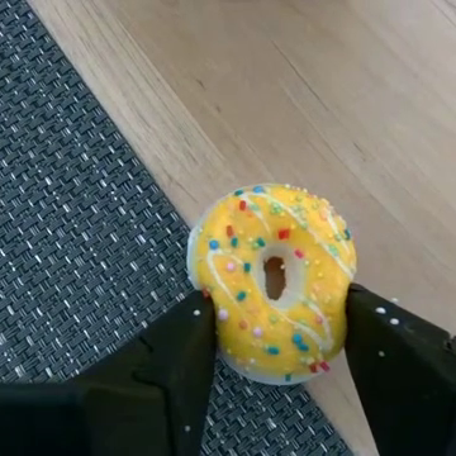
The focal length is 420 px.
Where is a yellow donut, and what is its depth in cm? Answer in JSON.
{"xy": [270, 222], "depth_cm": 9.7}
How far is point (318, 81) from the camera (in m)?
0.13
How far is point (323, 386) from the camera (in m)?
0.11
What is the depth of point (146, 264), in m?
0.12
